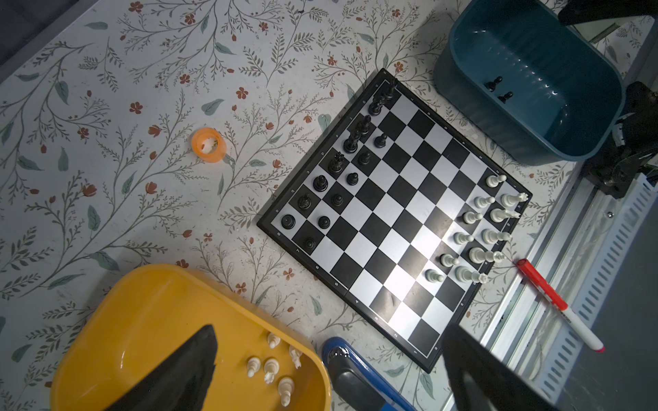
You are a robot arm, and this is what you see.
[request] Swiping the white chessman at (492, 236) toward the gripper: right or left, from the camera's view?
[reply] Left.
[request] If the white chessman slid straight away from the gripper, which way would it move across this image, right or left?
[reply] Right.
